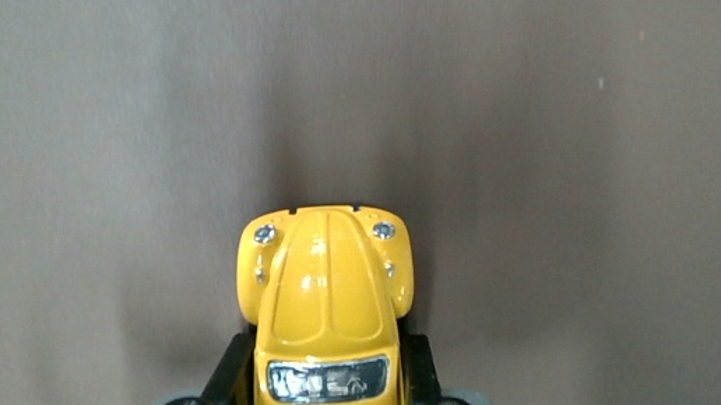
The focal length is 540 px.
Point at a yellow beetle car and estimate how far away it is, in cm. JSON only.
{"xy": [326, 277], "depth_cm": 13.5}
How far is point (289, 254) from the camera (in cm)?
13.8
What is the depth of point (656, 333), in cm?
17.4
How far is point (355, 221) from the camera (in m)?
0.144
